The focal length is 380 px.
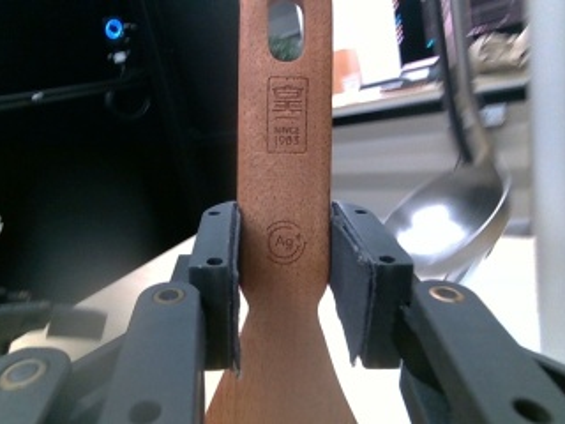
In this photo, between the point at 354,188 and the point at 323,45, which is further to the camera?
the point at 354,188

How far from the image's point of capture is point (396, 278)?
77mm

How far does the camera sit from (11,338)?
9.70 inches

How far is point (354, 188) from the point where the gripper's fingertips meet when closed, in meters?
1.548

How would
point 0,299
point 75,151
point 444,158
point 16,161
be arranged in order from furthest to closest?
point 444,158
point 75,151
point 16,161
point 0,299

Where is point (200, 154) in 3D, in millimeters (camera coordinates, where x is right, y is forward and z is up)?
(-333, 1524, 232)

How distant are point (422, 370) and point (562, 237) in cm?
15.5

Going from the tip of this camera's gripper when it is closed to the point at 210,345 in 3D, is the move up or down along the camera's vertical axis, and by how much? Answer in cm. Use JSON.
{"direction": "down", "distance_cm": 1.9}

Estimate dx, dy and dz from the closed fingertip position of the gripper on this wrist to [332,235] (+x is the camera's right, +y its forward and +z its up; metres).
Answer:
(0.013, -0.014, 0.002)

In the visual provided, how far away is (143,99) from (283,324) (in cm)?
157.2

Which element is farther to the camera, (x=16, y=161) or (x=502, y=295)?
(x=16, y=161)

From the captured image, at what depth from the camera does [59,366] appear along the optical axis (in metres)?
0.054

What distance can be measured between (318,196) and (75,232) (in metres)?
1.384

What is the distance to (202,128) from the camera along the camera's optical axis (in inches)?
58.94

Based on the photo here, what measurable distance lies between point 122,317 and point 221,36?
3.719 feet

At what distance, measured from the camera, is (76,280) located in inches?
50.49

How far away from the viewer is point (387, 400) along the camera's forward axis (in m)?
0.263

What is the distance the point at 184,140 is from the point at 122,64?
0.365m

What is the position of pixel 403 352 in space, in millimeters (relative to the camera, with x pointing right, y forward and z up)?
(23, 75, -27)

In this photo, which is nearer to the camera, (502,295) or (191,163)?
(502,295)

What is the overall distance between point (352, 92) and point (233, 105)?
2.275 ft

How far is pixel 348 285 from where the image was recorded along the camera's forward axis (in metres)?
0.089

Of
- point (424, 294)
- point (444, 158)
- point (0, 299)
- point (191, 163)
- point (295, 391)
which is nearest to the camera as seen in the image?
point (424, 294)

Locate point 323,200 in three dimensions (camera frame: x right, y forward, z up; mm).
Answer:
(11, 101, 3)

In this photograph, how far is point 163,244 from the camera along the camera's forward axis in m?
1.581

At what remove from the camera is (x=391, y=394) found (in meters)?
0.267

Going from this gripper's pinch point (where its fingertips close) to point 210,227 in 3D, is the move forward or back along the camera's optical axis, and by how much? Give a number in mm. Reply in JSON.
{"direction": "back", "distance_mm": 21}
